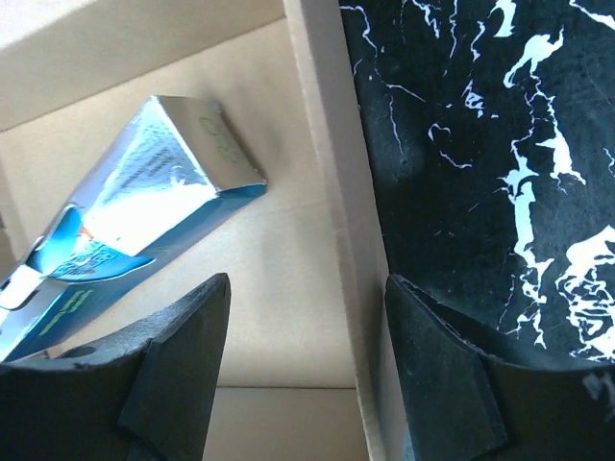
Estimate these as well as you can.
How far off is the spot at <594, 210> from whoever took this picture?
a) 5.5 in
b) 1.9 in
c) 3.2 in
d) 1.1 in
a
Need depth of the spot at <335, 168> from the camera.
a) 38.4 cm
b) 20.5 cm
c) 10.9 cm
c
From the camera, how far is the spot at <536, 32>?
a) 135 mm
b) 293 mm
a
